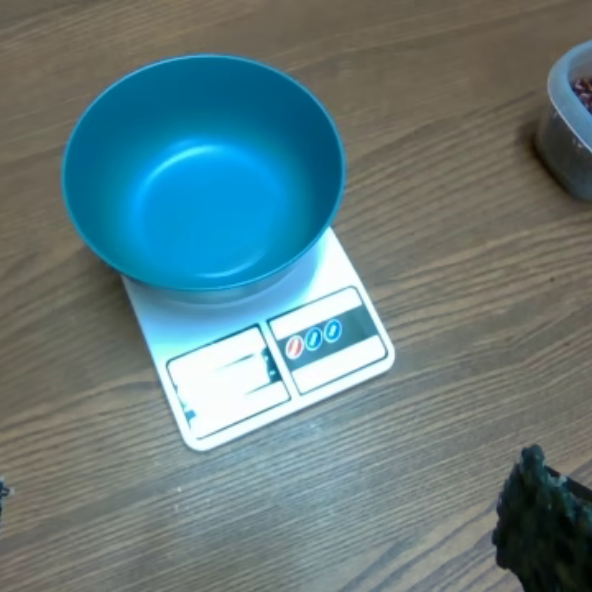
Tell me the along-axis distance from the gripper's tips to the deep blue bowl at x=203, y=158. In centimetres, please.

I'd say 32.1 centimetres.

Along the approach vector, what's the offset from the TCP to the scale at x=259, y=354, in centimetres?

Roughly 23.3 centimetres ahead of the tips.

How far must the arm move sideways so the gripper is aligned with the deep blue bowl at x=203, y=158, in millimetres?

About 41 millimetres to the left.

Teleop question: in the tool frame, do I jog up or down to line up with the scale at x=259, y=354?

Go down.

